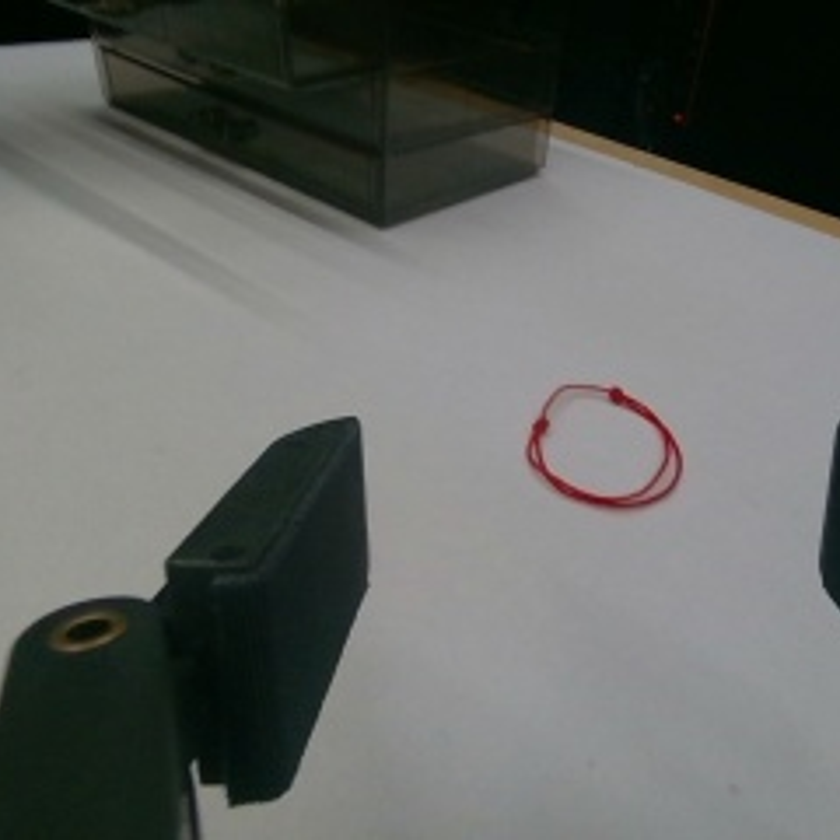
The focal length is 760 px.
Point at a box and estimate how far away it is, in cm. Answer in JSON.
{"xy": [334, 85], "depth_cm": 33.8}
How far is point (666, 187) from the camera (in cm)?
46.6
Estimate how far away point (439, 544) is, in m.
0.202
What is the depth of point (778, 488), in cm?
24.2
